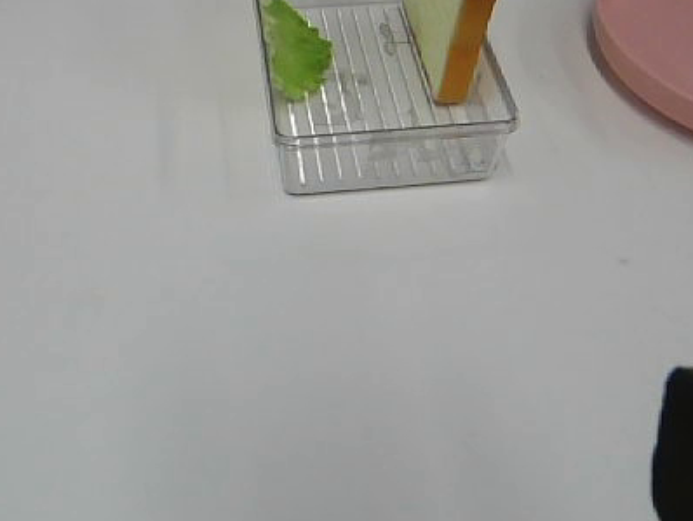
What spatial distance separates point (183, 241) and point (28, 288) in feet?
0.265

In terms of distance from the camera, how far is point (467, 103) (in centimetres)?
52.5

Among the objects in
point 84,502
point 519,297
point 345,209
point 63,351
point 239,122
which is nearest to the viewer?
point 84,502

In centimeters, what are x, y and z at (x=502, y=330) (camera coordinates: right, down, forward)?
(7.6, 3.4, 42.8)

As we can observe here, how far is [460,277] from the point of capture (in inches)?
17.58

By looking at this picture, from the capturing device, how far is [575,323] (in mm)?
432

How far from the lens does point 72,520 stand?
0.359m

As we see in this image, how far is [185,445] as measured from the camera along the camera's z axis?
0.382 metres

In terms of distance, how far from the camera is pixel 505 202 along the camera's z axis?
0.481 metres

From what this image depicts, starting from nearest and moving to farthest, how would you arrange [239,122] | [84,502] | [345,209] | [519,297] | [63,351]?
1. [84,502]
2. [63,351]
3. [519,297]
4. [345,209]
5. [239,122]

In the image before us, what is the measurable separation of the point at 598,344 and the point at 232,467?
7.24 inches

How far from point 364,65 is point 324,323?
0.665 ft

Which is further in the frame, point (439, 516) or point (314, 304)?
point (314, 304)

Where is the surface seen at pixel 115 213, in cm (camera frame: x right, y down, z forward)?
(-12.6, -2.6, 46.2)

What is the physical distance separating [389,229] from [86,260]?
0.161 m

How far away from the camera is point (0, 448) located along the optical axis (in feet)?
1.235

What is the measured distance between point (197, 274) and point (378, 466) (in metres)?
0.136

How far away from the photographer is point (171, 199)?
1.548ft

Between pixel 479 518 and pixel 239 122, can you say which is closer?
pixel 479 518

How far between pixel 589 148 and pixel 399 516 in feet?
0.834

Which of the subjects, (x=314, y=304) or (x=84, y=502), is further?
(x=314, y=304)

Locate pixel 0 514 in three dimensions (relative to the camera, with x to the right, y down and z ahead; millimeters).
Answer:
(-143, 105, 359)

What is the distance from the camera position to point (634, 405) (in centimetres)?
40.5
